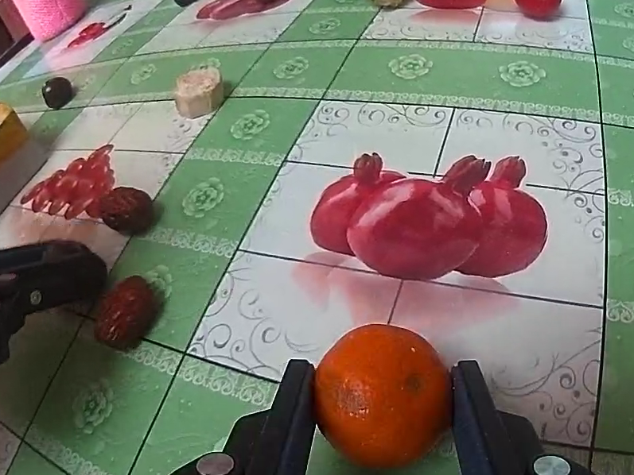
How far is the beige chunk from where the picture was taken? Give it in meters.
The depth is 0.241 m.

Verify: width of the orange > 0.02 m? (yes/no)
yes

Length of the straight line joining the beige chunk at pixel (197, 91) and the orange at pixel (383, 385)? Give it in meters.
Roughly 0.203 m.

